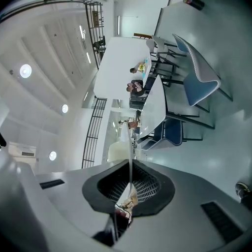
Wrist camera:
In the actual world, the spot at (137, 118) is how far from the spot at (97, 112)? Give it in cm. 327.4 centimetres.
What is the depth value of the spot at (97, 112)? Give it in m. 5.193 metres.
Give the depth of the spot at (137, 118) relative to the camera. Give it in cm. 329.2 centimetres.
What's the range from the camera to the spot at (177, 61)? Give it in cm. 119.7 centimetres.
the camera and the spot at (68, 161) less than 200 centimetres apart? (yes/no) No.
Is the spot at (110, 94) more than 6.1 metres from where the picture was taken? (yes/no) No.
